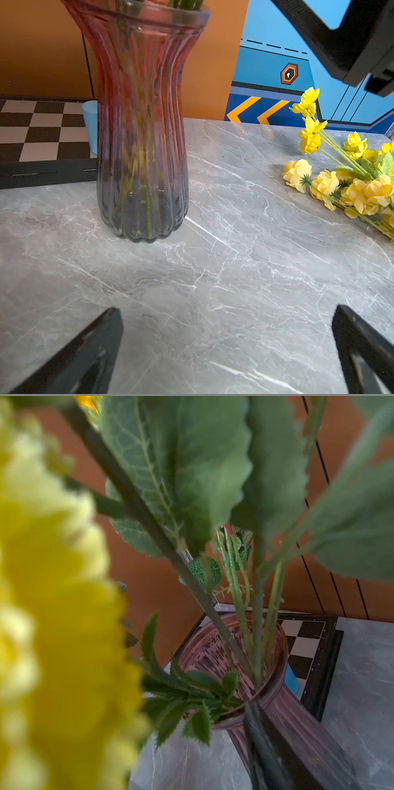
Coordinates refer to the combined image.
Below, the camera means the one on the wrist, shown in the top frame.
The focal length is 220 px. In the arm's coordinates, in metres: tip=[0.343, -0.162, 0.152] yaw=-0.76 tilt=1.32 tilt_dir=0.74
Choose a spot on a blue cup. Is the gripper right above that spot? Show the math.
Blue cup: pixel (90, 125)
Going straight down, the gripper lands at: (188, 385)
Offset right in the picture ~ -0.156 m
Offset up in the picture ~ 0.212 m
Picture right, in the arm's axes = (cos(yaw), sin(yaw)) = (cos(-0.76), sin(-0.76)) = (0.725, -0.689)
Picture up, in the arm's axes = (-sin(yaw), cos(yaw)) = (0.689, 0.725)
Move = offset right * picture right + offset up * picture up = -0.156 * (0.725, -0.689) + 0.212 * (0.689, 0.725) = (0.033, 0.261) m
Target = tip + move = (0.343, -0.162) + (0.033, 0.261) = (0.376, 0.099) m
Length of the move = sqrt(0.033**2 + 0.261**2) = 0.263 m
Lined up (within 0.02 m)? 0.263 >= 0.02, so no
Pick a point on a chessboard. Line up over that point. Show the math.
Chessboard: pixel (6, 133)
Going straight down, the gripper lands at: (188, 385)
Offset right in the picture ~ -0.264 m
Offset up in the picture ~ 0.218 m
Picture right, in the arm's axes = (cos(yaw), sin(yaw)) = (cos(-0.76), sin(-0.76)) = (0.725, -0.689)
Picture up, in the arm's axes = (-sin(yaw), cos(yaw)) = (0.689, 0.725)
Move = offset right * picture right + offset up * picture up = -0.264 * (0.725, -0.689) + 0.218 * (0.689, 0.725) = (-0.041, 0.340) m
Target = tip + move = (0.343, -0.162) + (-0.041, 0.340) = (0.302, 0.178) m
Length of the move = sqrt((-0.041)**2 + 0.340**2) = 0.342 m
Lined up before the move (within 0.02 m)? 0.342 >= 0.02, so no
